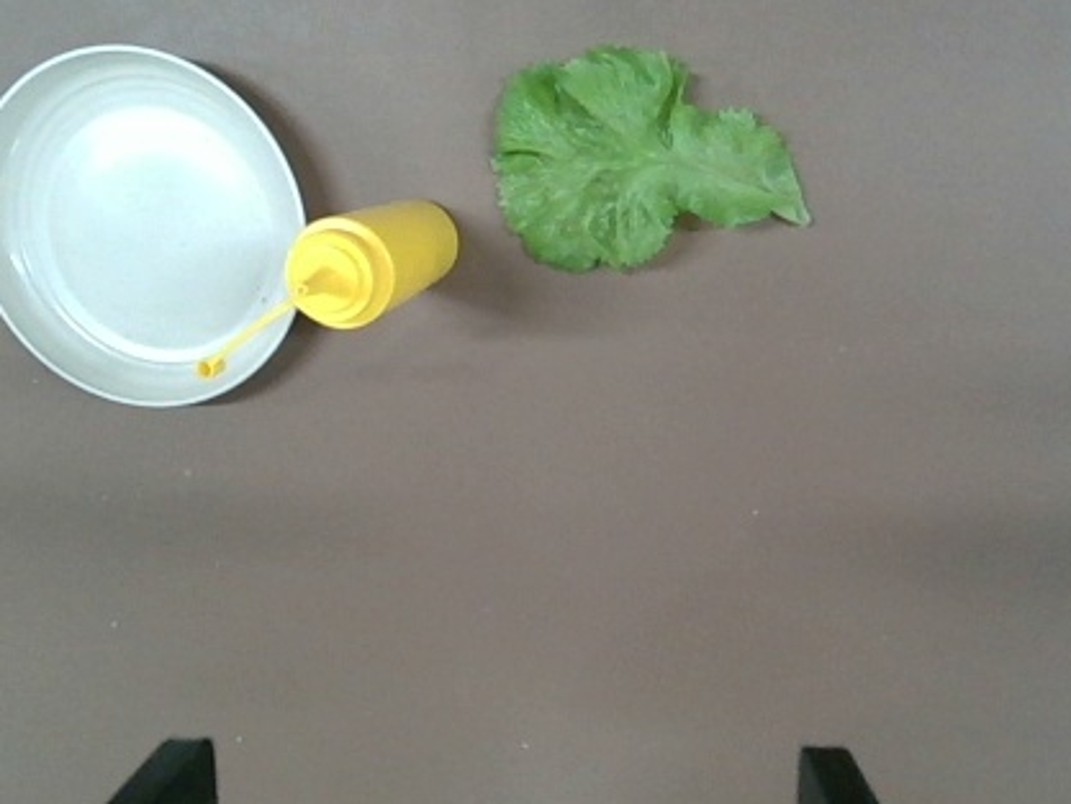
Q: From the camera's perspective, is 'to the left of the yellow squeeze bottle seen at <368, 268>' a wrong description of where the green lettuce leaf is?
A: Yes.
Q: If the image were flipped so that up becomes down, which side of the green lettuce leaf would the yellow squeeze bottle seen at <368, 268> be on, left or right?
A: Left.
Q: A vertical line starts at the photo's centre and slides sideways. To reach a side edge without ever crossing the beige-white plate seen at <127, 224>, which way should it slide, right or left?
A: Right.
